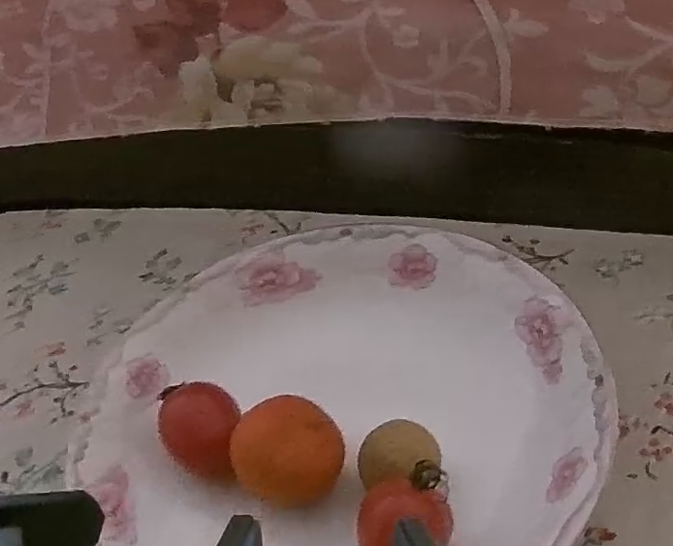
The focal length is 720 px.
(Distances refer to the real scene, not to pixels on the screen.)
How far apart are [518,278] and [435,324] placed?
0.124 ft

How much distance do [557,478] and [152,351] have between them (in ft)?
0.521

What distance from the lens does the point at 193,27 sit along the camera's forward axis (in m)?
0.327

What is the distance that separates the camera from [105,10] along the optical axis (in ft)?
1.116

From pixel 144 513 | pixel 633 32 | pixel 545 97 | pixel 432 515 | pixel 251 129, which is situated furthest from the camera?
pixel 251 129

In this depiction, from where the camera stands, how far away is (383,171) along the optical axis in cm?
33.6

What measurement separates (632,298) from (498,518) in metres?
0.122

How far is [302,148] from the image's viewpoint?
0.342 meters

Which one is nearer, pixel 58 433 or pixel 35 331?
pixel 58 433

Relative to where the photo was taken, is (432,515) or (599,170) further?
(599,170)

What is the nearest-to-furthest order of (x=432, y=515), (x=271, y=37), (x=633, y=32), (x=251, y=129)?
(x=432, y=515), (x=633, y=32), (x=271, y=37), (x=251, y=129)

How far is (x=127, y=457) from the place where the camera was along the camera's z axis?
0.247 meters

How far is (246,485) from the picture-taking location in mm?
225

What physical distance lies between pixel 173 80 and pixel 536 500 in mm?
255

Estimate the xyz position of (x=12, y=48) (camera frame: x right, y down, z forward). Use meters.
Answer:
(-0.184, -0.134, 0.373)

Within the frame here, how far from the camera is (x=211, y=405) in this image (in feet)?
0.793

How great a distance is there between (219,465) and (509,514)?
0.324ft

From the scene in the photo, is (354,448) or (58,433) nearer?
(354,448)

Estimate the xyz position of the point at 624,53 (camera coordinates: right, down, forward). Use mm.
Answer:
(114, -90, 265)

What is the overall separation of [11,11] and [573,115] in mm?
304

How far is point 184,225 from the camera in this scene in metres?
0.379

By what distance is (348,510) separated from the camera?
231 mm

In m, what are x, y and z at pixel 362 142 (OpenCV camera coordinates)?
(0.012, -0.061, 0.330)
